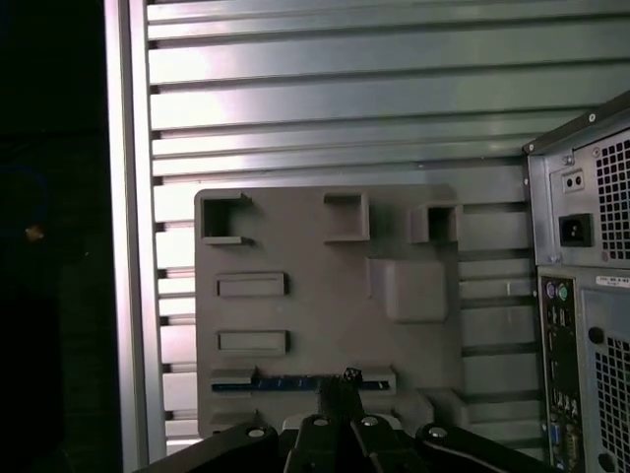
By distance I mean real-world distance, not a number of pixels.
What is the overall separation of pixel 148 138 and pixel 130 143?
1.7 cm

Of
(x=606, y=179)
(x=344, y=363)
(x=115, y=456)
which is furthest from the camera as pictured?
(x=115, y=456)

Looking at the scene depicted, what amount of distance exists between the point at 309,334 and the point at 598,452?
21.1cm

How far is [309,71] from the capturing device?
0.332 metres

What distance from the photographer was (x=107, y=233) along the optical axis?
1.154 metres

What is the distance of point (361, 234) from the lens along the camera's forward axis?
0.937 ft

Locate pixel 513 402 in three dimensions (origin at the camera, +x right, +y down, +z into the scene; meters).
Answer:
(0.166, 0.134, 0.322)

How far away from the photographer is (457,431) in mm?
111

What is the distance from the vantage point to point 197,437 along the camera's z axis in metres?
0.324

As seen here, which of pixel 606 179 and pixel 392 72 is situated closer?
pixel 606 179

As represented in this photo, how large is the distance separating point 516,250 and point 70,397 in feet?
4.199

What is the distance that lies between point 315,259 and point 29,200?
3.969 feet

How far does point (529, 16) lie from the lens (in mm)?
331

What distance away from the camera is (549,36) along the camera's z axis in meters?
0.330

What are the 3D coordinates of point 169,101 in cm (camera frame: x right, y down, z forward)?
(-12.4, -12.1, 33.4)

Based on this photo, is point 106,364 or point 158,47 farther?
point 106,364

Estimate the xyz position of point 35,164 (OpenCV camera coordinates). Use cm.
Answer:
(-83.7, -23.4, 116.2)

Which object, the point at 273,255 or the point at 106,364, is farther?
the point at 106,364

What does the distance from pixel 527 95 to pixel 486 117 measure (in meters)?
0.040

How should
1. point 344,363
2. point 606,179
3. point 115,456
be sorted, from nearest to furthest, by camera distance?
1. point 606,179
2. point 344,363
3. point 115,456

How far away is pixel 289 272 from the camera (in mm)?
320

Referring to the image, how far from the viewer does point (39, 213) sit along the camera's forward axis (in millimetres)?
1159
